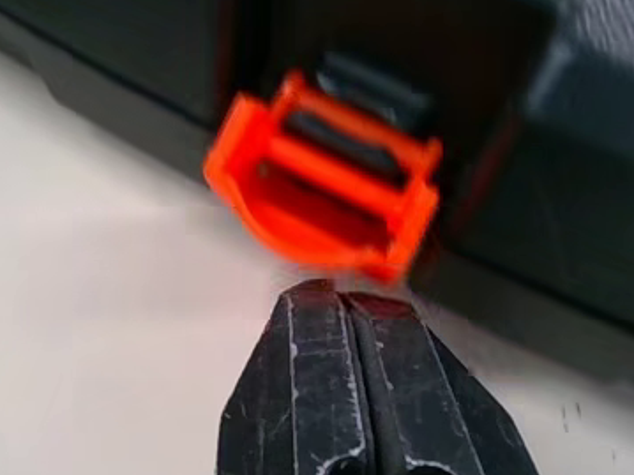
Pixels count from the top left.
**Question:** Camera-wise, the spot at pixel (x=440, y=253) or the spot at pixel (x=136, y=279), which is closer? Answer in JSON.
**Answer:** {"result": "spot at pixel (x=440, y=253)"}

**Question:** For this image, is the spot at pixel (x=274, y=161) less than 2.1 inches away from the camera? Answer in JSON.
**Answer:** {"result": false}

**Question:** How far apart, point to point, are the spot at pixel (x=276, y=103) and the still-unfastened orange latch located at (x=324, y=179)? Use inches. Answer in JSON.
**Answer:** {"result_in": 0.5}

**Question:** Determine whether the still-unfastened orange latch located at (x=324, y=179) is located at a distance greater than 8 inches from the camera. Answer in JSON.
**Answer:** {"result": false}

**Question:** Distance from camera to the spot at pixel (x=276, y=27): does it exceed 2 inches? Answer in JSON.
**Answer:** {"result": true}

